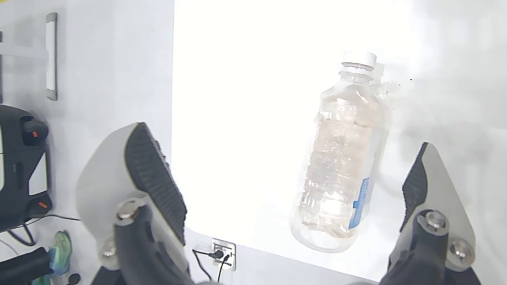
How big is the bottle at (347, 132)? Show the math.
Actual span ≈ 21.5 cm
Endpoints: (320, 250), (367, 52)
Span in pixels = √((367 − 320)² + (250 − 52)²) = 204 px
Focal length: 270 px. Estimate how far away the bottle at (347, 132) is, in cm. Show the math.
Distance = focal length × actual span ÷ span in pixels = 270 × 21.5 ÷ 204 = 28.5 cm
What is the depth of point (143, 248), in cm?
7.4
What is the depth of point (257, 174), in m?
0.318
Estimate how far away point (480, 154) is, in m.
0.234
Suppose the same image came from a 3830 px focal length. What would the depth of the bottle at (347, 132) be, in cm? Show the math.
Distance = focal length × actual span ÷ span in pixels = 3830 × 21.5 ÷ 204 = 403.7 cm
